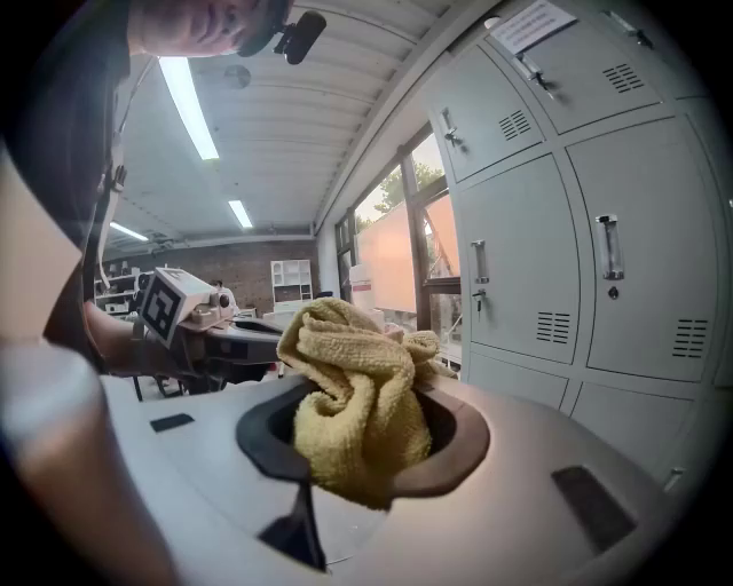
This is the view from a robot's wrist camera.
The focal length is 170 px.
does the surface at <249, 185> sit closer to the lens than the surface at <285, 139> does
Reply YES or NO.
NO.
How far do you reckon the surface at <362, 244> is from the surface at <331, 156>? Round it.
1.4 m.
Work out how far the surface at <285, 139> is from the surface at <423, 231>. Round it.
2.0 m.
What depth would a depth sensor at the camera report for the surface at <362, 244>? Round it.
2.8 m.
